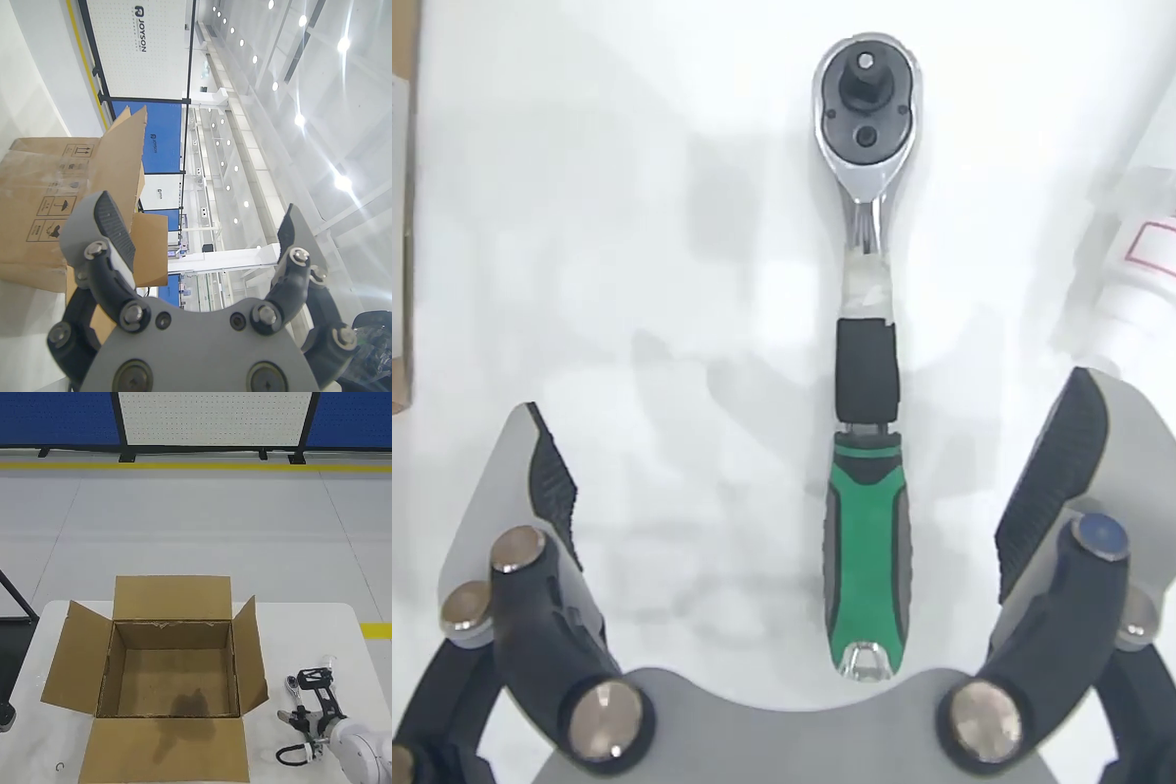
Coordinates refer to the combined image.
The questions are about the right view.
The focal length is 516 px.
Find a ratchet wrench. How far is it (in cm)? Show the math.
Pixel: (865, 365)
Endpoints: (866, 34), (866, 681)
Apparent size = 681 - 34 = 647 px
True size ~ 18.7 cm
Distance = focal length * true size / apparent size = 516 * 18.7 / 647 = 14.9 cm
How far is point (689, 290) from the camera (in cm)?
18.2
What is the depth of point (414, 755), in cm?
6.0
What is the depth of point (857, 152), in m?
0.144
